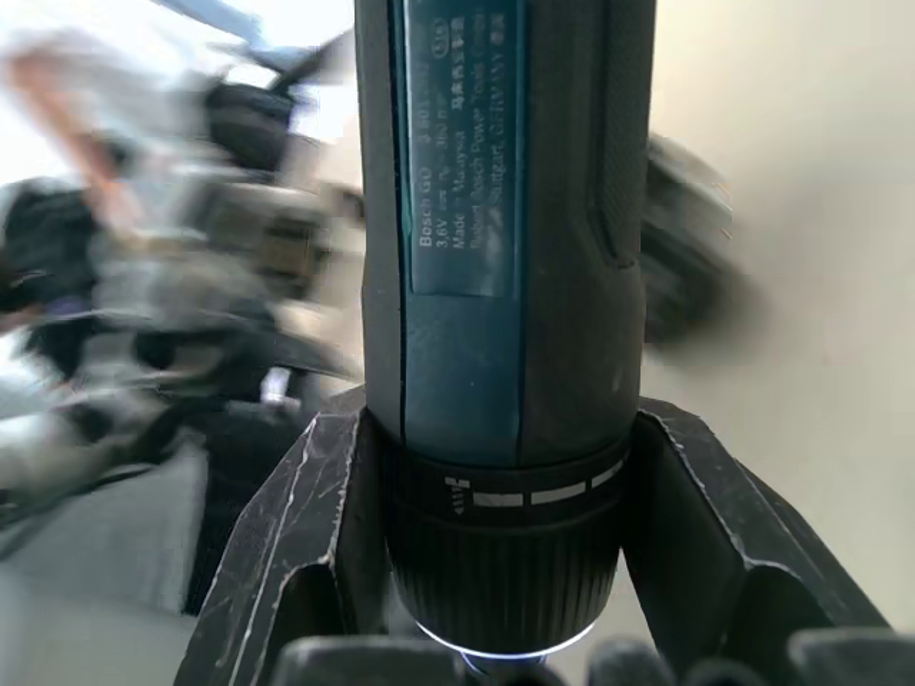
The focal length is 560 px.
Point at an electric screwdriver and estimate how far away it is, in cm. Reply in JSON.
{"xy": [503, 106], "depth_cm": 5.7}
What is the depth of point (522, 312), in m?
0.061
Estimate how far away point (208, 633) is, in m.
0.053
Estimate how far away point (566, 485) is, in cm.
6.8
